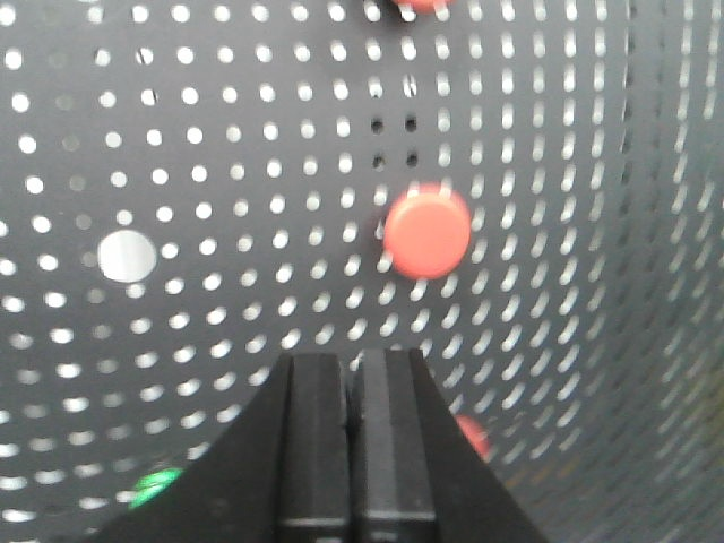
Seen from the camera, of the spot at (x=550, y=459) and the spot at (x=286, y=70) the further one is the spot at (x=550, y=459).
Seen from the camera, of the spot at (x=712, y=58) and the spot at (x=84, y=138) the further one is the spot at (x=712, y=58).
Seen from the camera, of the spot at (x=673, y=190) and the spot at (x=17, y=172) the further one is the spot at (x=673, y=190).
